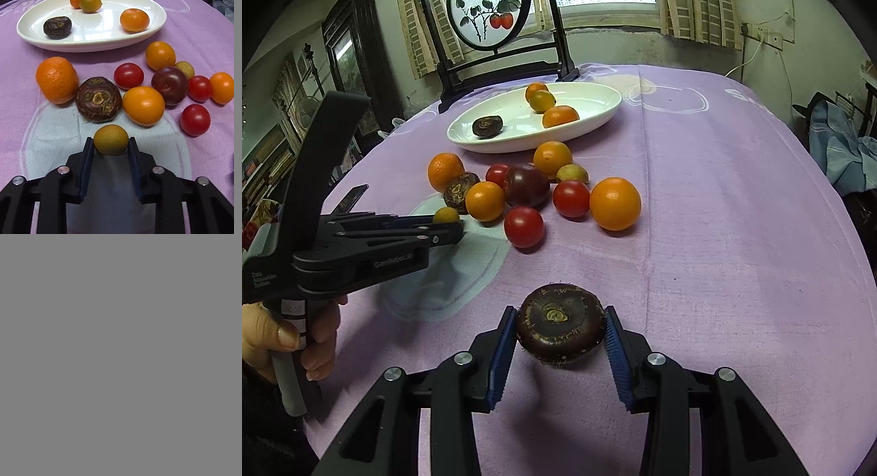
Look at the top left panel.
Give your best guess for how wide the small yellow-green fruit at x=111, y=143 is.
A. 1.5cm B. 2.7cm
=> B
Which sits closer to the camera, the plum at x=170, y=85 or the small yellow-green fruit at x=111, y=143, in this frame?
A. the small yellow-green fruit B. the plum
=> A
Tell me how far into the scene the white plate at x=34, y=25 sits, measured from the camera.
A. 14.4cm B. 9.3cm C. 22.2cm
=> C
